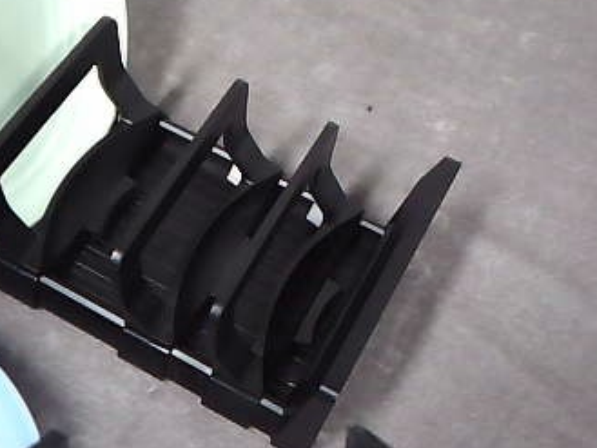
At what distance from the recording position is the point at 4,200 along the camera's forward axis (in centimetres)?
32.9

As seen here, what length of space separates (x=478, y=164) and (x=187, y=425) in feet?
0.67

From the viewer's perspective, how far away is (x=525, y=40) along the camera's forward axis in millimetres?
490

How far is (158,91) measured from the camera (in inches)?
17.19

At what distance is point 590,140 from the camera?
0.46 meters

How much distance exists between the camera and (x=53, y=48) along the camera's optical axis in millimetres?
390

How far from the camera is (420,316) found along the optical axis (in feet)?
1.27

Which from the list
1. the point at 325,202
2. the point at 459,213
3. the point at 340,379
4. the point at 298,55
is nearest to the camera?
the point at 340,379

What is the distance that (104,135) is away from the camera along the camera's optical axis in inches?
15.22

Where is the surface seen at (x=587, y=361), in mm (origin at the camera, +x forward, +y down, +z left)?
(388, 63, -130)

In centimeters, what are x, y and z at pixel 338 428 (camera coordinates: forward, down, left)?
(35.5, 8.9, -1.7)

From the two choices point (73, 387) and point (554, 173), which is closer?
point (73, 387)

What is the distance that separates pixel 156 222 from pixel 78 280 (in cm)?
6.1

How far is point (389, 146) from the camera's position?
1.437 feet

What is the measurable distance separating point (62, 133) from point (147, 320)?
110mm

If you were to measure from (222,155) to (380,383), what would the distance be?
131 millimetres

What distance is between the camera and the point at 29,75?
1.258ft

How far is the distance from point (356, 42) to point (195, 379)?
0.23 metres

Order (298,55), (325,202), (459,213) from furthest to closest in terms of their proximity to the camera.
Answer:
1. (298,55)
2. (459,213)
3. (325,202)

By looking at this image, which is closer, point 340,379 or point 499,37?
point 340,379

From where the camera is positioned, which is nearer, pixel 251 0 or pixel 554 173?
pixel 554 173

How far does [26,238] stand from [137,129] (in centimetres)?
7.6

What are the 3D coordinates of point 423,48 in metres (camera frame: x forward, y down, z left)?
(0.477, -0.099, -0.069)
